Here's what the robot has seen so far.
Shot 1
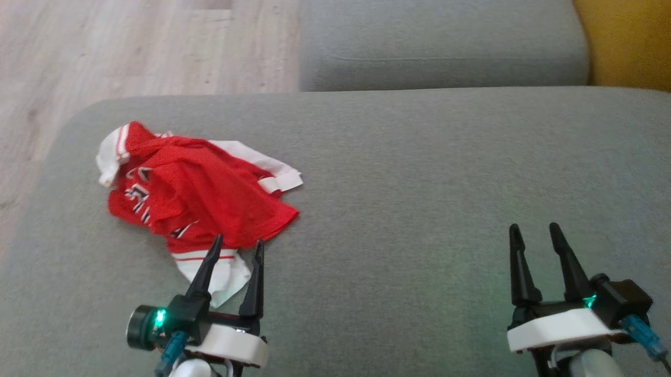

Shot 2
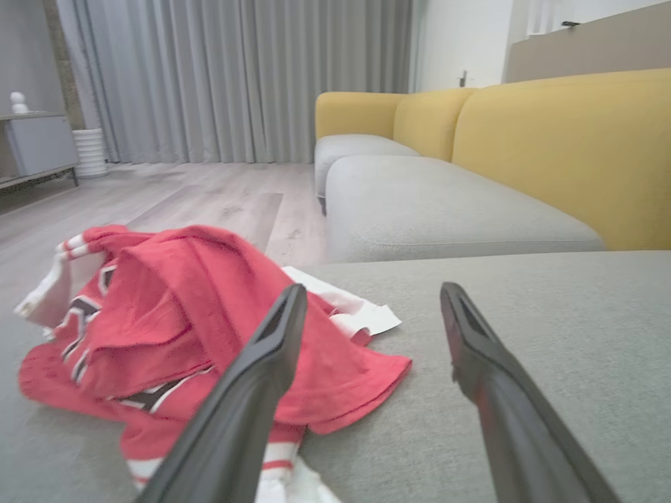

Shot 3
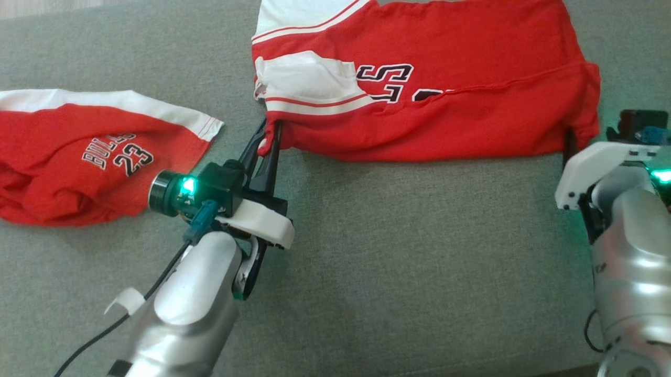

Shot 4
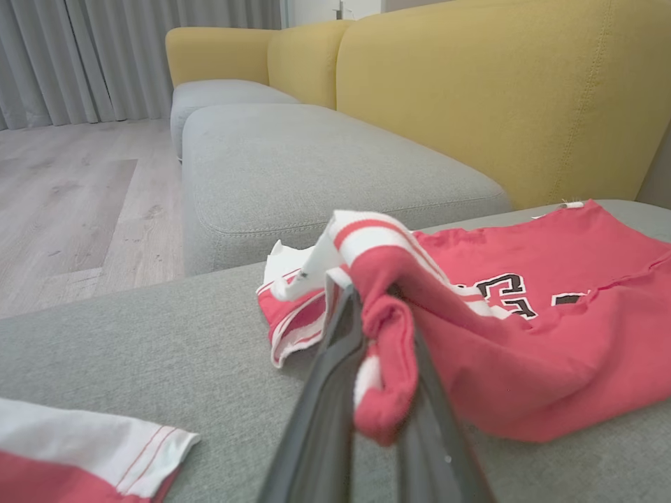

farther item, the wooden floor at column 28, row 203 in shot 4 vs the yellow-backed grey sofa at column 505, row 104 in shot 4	wooden floor
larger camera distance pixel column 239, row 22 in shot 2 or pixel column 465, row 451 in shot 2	pixel column 239, row 22 in shot 2
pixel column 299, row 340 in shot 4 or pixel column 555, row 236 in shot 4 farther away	pixel column 555, row 236 in shot 4
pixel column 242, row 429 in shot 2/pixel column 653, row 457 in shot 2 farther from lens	pixel column 653, row 457 in shot 2
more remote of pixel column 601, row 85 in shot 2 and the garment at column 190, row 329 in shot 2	pixel column 601, row 85 in shot 2
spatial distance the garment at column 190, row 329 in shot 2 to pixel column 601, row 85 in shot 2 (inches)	40.7
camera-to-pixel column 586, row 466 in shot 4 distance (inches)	5.2
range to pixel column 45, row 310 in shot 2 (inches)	9.1
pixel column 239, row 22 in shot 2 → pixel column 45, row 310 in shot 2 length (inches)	145.2
